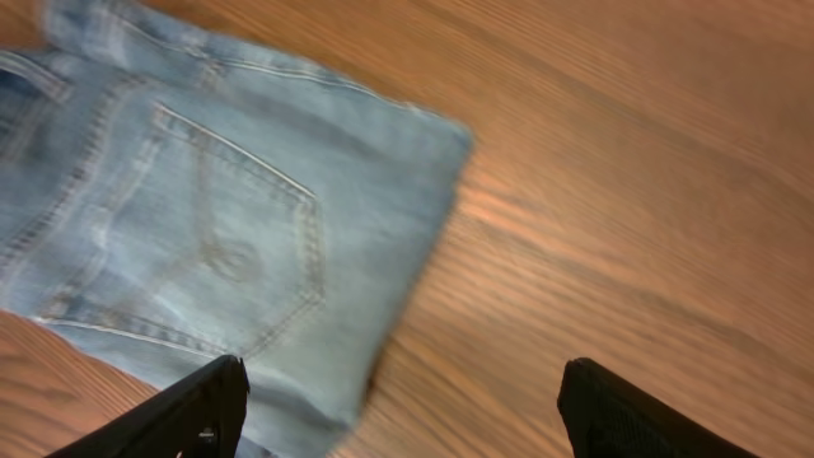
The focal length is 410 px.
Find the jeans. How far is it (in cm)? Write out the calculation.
Location: (227, 190)
Edges: (123, 369), (260, 46)
Apparent size = sqrt((260 - 123)^2 + (369 - 46)^2) = 351 px
Physical size: about 22.8 cm
Distance = focal length * physical size / apparent size = 410 * 22.8 / 351 = 26.6 cm
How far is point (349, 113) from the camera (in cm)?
26.9
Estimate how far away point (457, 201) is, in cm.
28.2
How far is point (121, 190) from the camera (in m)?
0.244
